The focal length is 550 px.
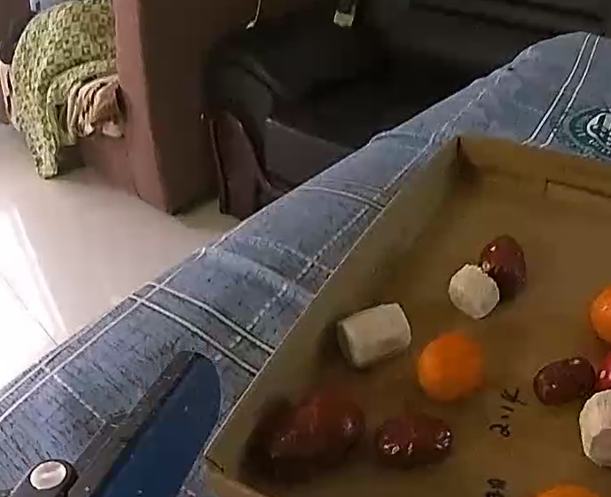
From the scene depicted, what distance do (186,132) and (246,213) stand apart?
306 mm

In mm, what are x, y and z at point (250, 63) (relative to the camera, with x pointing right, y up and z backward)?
(-163, 486, -1409)

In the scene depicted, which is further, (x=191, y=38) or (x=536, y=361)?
(x=191, y=38)

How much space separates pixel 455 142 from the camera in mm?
378

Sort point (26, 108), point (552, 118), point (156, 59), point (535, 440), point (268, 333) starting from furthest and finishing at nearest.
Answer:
point (26, 108), point (156, 59), point (552, 118), point (268, 333), point (535, 440)

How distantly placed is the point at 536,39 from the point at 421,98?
0.361 metres

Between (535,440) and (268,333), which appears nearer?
(535,440)

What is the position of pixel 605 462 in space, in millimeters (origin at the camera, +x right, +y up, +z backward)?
(120, -95, -194)

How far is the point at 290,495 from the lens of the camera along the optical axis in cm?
21.1

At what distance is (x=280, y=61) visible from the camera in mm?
1410

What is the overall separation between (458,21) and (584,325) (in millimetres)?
1410

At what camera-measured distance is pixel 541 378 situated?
0.744ft

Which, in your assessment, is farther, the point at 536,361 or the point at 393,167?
the point at 393,167

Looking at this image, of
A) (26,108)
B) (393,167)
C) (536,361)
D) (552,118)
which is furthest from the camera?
(26,108)

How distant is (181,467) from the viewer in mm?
95

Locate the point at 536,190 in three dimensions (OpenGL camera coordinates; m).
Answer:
(0.166, 0.041, -0.369)

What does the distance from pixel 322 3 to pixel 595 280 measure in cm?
158.3

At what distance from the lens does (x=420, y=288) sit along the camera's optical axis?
30.5 centimetres

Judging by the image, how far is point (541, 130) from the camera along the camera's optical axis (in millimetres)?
460

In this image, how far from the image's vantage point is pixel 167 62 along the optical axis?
144.1 centimetres

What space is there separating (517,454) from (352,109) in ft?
4.103

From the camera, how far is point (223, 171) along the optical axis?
65.25 inches

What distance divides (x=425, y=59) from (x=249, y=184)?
63.5cm
